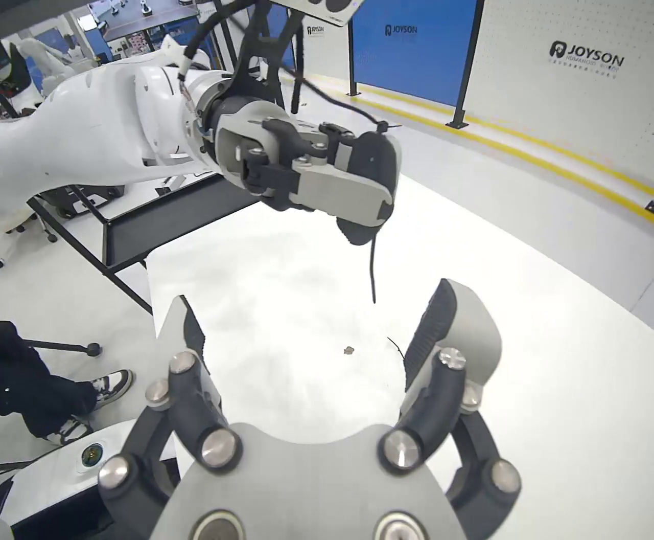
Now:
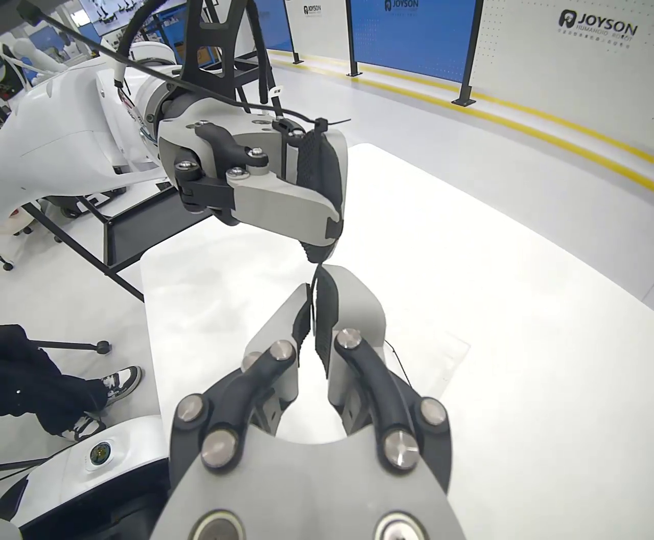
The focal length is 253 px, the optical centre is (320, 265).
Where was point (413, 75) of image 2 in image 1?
[410, 97]
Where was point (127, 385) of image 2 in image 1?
[117, 389]
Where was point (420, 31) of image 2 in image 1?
[419, 57]
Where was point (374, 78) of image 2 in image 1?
[372, 98]
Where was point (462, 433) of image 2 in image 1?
hidden
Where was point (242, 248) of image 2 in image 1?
[250, 250]
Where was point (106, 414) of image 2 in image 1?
[94, 418]
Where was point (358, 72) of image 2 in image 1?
[357, 92]
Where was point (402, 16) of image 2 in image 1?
[402, 41]
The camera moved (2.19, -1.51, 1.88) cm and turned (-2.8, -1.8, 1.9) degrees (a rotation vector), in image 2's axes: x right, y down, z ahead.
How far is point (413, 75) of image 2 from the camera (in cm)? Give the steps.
In image 1: (410, 97)
Lens distortion: too large to triangulate
Estimated depth ≈ 160.8 cm
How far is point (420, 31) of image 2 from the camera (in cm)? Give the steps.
In image 1: (419, 57)
Lens distortion: too large to triangulate
Estimated depth ≈ 127.1 cm
